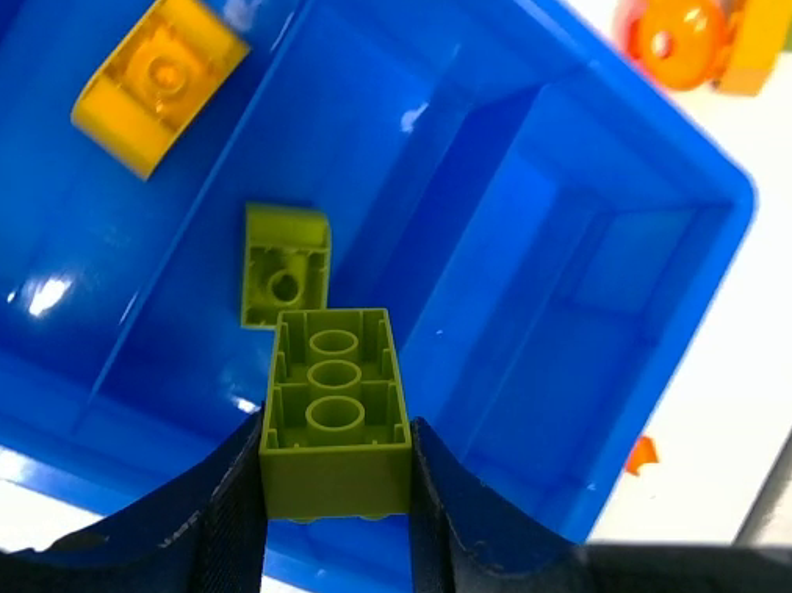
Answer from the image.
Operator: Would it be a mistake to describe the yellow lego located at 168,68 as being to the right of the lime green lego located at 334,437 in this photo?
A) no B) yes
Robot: B)
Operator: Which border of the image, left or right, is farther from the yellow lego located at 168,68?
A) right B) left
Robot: A)
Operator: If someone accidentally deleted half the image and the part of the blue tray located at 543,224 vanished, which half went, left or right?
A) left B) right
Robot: B)
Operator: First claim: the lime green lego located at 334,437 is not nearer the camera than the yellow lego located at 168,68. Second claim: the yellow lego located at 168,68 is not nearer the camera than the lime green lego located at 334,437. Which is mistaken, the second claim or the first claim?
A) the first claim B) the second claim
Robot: A)
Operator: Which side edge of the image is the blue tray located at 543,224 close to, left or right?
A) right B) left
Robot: A)
